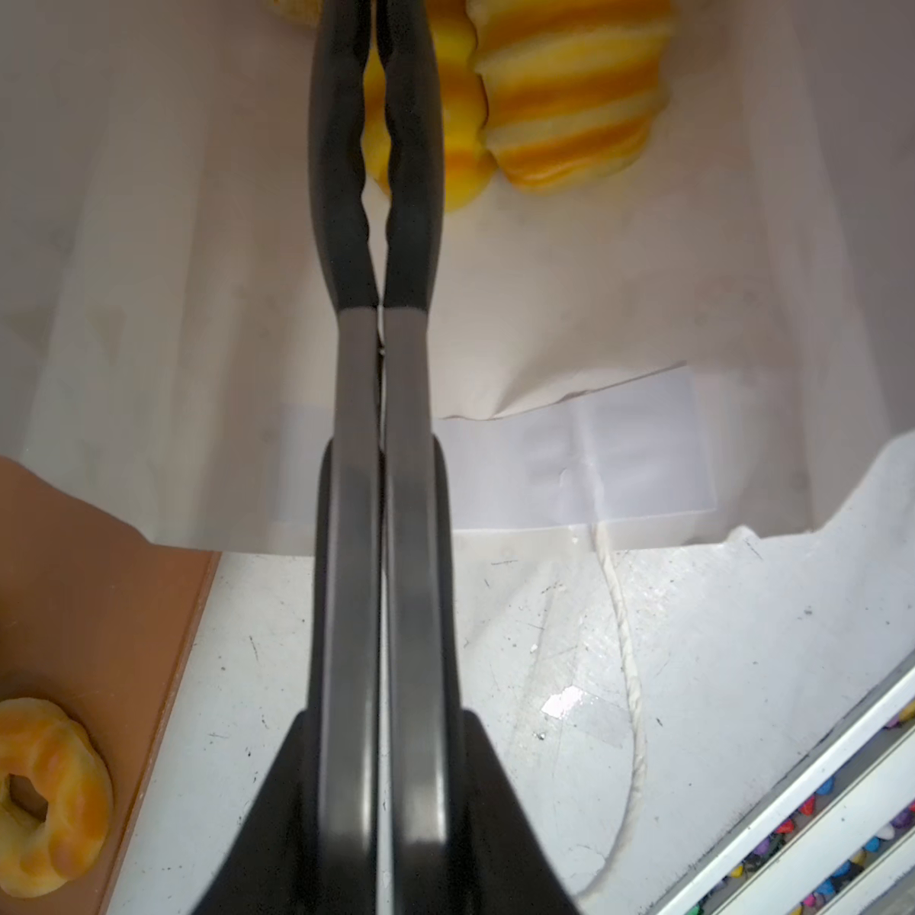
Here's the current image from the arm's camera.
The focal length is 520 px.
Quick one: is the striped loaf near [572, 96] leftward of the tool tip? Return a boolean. False
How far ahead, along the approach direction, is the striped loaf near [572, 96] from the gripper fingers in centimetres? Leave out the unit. 15.5
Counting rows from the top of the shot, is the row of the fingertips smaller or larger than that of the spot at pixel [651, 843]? Smaller
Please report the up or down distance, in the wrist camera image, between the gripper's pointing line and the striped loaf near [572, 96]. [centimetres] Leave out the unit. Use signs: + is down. -11.1
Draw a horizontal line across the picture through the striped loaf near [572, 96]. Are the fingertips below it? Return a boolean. True
